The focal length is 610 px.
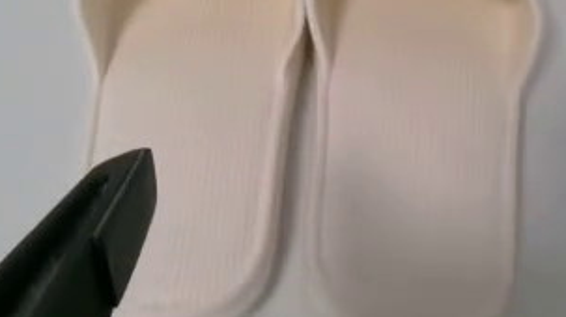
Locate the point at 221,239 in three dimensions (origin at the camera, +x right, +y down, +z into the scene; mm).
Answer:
(-25, 33, 253)

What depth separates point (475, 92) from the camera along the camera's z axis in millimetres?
280

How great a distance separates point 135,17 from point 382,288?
0.581 feet

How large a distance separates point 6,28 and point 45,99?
0.06 metres

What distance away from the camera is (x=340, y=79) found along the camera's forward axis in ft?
0.94

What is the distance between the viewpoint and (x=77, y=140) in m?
0.29

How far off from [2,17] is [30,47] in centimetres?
3.1

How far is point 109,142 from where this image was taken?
0.29m

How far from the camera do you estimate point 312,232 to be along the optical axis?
24.8 centimetres

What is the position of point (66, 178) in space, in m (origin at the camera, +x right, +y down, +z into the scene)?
(-0.096, 0.009, 0.282)

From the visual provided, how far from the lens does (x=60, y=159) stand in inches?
11.34

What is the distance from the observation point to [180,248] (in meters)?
0.25

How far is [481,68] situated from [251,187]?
0.403 feet

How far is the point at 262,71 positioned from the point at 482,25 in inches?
4.35

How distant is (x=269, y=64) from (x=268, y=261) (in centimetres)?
9.6

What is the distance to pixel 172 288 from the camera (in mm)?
246

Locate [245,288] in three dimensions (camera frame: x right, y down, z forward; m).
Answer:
(-0.015, 0.050, 0.238)

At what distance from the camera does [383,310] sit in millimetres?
231
